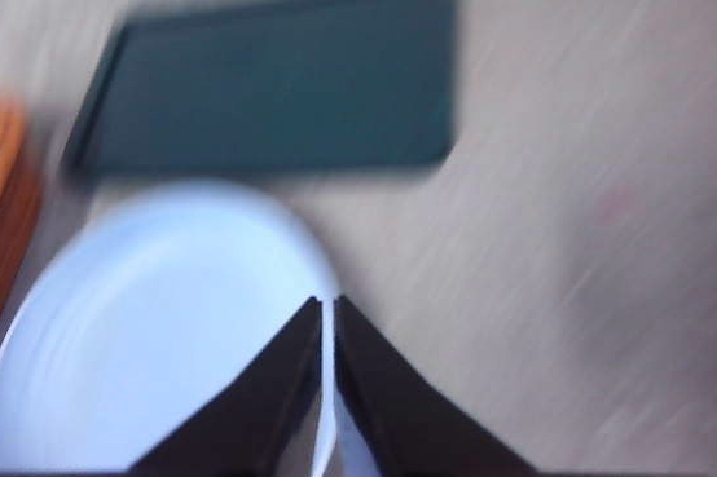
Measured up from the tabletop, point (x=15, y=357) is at 0.017 meters.
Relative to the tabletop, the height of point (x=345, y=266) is 0.000 meters.
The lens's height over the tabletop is 0.269 meters.
